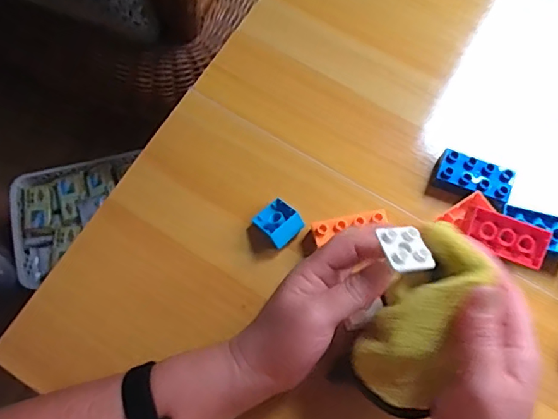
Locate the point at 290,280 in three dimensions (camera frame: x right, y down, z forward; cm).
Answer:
(0.8, 4.9, 34.0)

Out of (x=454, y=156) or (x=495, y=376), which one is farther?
(x=454, y=156)

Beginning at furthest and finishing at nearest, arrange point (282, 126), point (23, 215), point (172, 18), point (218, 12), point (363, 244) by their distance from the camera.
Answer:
point (23, 215) → point (218, 12) → point (172, 18) → point (282, 126) → point (363, 244)

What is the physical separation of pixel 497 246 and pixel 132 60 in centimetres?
53.9

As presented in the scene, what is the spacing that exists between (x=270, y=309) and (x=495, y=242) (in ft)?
0.626

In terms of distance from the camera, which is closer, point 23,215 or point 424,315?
point 424,315

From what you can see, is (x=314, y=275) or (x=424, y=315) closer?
(x=424, y=315)

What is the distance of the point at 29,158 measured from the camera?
929mm

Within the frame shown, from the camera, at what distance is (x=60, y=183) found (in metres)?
0.861

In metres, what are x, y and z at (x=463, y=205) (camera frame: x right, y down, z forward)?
(0.156, -0.003, 0.421)

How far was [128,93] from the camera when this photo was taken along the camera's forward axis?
0.725 meters

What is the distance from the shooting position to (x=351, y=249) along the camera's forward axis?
0.336 meters

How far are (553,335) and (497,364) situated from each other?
162 mm

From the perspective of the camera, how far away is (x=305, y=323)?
31.6cm

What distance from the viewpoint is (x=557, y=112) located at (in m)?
1.597

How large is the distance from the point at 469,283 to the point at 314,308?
97mm

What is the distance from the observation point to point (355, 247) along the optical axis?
33.5 centimetres

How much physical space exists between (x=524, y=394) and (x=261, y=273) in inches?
8.69

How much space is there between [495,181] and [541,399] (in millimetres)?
182

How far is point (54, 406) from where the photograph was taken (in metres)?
0.344

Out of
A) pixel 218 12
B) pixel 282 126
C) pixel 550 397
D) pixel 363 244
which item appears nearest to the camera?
pixel 363 244

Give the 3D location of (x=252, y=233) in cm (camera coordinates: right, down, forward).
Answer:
(-2.4, 2.2, 44.1)

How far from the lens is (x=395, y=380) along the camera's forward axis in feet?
1.059
